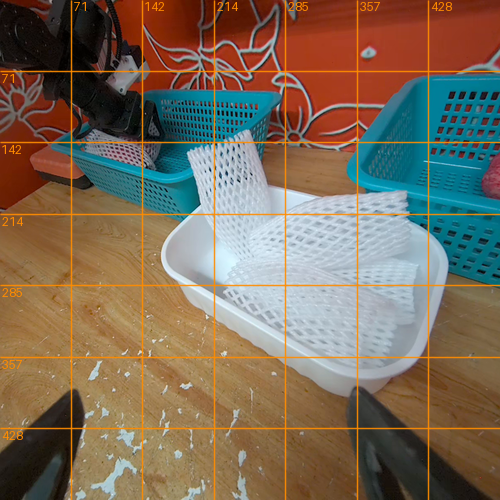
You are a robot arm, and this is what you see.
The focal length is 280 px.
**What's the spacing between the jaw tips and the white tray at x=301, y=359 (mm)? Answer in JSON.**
{"answer_mm": 135}

